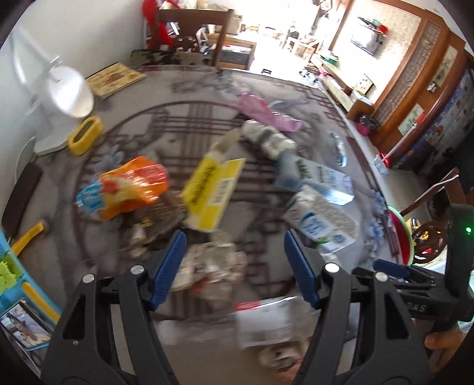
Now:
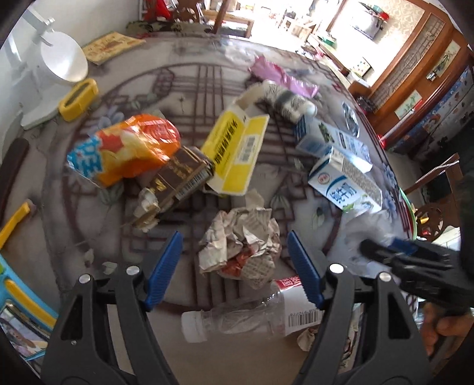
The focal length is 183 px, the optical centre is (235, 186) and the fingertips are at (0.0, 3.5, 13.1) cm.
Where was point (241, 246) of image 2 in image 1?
[205, 273]
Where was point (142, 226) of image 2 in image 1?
[134, 252]
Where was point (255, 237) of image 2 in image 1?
[216, 267]
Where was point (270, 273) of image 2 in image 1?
[227, 296]
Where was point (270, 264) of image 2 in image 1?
[227, 289]
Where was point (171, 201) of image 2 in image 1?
[156, 234]
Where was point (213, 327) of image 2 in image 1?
[184, 334]
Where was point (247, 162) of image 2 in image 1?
[219, 204]
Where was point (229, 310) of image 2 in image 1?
[197, 321]
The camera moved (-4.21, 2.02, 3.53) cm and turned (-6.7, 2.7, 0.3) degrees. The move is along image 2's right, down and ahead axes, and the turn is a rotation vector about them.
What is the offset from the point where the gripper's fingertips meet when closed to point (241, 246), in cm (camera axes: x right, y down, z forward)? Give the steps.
Match in image 1: (205, 273)
Lens distortion: too large to triangulate
Depth by eye ≈ 13.2 cm
Right of the camera ≈ 0.5 cm
Down from the camera ≈ 4.6 cm
Offset = (right, down, depth) - fingertips = (0.5, 4.6, 13.2) - (0.0, 3.5, 13.1) = (0.5, 1.1, 0.1) cm
Between the fingers? maybe
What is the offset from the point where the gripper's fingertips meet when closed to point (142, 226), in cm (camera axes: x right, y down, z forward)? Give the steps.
Match in image 1: (134, 252)
Lens distortion: too large to triangulate
Depth by eye ≈ 13.8 cm
Right of the camera ≈ -7.9 cm
Down from the camera ≈ 3.4 cm
Offset = (right, down, depth) - fingertips = (-7.9, 3.4, 13.8) - (0.0, 3.5, 13.1) = (-7.9, -0.1, 0.7) cm
Between the fingers? no
